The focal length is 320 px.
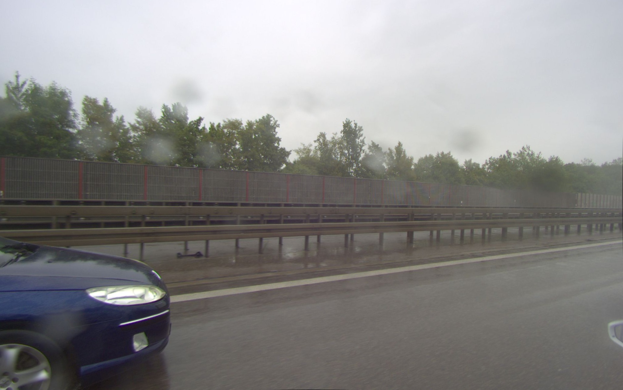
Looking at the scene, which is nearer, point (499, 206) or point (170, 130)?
point (499, 206)

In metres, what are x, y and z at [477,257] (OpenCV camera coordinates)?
(4.22, 1.49, 8.25)

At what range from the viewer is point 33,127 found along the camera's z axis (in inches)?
862

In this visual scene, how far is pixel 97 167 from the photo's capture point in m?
22.7

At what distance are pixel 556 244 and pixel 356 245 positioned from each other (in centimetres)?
712

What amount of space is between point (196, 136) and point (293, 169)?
945 centimetres

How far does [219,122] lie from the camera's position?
30.5 meters

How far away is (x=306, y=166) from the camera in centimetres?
3192

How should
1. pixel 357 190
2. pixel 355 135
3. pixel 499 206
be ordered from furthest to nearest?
1. pixel 355 135
2. pixel 357 190
3. pixel 499 206

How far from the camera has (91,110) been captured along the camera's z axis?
27115 millimetres

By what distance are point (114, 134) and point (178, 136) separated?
4699 millimetres

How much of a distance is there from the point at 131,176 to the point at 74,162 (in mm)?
3519

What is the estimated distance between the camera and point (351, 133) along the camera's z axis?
3939cm

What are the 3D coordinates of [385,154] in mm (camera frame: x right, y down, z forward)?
(10080, -5728, 44867)

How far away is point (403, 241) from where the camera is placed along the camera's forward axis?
33.8ft

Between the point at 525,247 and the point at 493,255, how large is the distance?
2.13m

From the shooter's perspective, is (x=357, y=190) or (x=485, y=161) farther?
(x=485, y=161)

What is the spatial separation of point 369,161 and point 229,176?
18939 millimetres

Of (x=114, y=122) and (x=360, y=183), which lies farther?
(x=360, y=183)

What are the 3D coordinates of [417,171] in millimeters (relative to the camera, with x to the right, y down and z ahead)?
(14397, -3501, 44355)

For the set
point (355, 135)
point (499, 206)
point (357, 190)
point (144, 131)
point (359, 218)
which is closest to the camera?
point (359, 218)

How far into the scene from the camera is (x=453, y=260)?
25.2 ft

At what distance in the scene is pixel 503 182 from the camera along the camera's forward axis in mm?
49964
